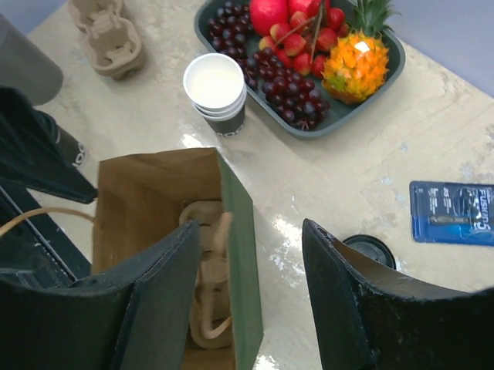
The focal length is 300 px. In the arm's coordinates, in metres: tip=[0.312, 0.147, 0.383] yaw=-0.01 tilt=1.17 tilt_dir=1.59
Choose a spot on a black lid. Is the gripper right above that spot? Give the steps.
Black lid: pixel (369, 246)
Going straight down, the gripper lands at: (271, 264)
Error right in the image ≈ 0.156 m
Error up in the image ≈ 0.026 m
Image right, in the arm's axes = (cos(yaw), sin(yaw)) = (cos(-0.01), sin(-0.01)) = (1.000, -0.010)
Image up, in the arm's axes = (-sin(yaw), cos(yaw)) = (0.010, 1.000)
Move = error right · image right + error up · image up = 0.156 · (1.000, -0.010) + 0.026 · (0.010, 1.000) = (0.156, 0.024) m
New position = tip + move = (0.312, 0.147) + (0.156, 0.024) = (0.468, 0.171) m
Distance to move = √(0.156² + 0.024²) = 0.158 m
Lined up (within 0.02 m)? 0.158 ≥ 0.02, so no
